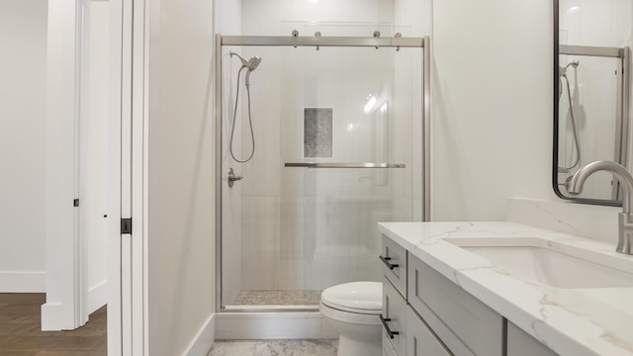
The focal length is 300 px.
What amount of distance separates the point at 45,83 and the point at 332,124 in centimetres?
273

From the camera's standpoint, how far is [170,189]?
1.37 meters

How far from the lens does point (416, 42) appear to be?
7.20 feet

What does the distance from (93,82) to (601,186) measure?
3.26 metres

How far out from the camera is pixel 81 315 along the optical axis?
84.0 inches

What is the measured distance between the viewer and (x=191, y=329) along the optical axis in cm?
164

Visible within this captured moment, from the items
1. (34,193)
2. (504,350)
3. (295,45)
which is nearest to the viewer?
(504,350)

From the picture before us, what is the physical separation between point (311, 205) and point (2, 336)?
2204 mm

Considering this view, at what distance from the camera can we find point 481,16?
1.61 m

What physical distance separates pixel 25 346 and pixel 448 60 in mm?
3208

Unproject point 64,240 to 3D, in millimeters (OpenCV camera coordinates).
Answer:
(-1728, 431, 2092)

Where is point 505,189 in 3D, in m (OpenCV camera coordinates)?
(0.88, 0.05, 1.41)

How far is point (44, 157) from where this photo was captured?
2818 millimetres

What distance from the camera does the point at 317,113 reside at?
2.33 meters

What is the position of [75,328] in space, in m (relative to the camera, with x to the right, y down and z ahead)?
(-1.66, 1.04, 2.10)

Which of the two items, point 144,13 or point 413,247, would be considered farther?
point 144,13

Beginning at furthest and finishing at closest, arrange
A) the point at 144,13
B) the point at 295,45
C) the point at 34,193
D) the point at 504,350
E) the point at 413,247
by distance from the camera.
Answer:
the point at 34,193 → the point at 295,45 → the point at 144,13 → the point at 413,247 → the point at 504,350

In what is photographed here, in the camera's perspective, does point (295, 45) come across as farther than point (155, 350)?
Yes

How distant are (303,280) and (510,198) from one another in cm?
152

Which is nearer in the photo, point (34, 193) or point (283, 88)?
point (283, 88)

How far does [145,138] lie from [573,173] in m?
1.55

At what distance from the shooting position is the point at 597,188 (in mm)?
965

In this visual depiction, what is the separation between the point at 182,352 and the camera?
59.6 inches
